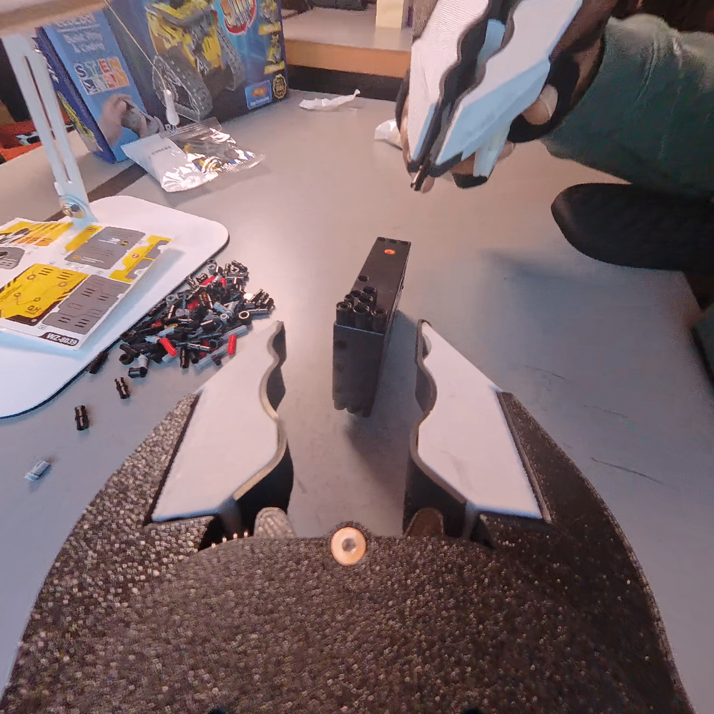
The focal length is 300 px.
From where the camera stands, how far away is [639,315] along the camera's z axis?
0.245 m

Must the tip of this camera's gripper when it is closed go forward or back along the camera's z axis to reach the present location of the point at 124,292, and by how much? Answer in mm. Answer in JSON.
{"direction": "forward", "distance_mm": 83}

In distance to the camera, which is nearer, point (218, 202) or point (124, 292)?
point (124, 292)

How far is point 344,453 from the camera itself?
0.583 feet

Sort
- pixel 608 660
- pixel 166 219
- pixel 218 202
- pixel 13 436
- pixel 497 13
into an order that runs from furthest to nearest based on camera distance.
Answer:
pixel 218 202, pixel 166 219, pixel 13 436, pixel 497 13, pixel 608 660

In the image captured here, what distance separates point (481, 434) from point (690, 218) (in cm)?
39.7

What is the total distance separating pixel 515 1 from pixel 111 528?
0.864 feet

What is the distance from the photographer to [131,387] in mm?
199

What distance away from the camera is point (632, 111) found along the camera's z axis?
221mm

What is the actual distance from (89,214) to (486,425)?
38.3cm

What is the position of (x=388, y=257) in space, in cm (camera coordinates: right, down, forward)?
(1.9, -6.1, 18.4)

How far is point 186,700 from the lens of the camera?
0.122ft

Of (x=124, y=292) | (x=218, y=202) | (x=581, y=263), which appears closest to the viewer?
(x=124, y=292)

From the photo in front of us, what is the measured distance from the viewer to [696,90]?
0.691 ft

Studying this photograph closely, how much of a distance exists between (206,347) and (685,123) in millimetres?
386

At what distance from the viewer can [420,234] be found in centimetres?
30.4

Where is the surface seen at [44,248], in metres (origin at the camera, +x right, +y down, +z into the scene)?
(-0.271, -0.094, 0.260)

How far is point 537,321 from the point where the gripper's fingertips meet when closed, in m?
0.169

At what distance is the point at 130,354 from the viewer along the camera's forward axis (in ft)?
0.685

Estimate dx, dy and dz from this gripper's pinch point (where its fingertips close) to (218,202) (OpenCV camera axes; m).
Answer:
(-0.153, -0.156, 0.178)

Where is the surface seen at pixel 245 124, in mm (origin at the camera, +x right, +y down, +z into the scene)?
(-170, -353, 455)

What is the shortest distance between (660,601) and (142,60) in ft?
2.069

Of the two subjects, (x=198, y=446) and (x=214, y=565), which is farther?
(x=198, y=446)

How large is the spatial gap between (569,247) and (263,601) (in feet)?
1.204

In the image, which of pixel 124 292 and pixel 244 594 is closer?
pixel 244 594

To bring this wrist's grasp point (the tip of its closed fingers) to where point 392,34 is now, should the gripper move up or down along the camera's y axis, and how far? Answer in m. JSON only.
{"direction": "up", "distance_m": 0.568}

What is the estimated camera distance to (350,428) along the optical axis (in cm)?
18.6
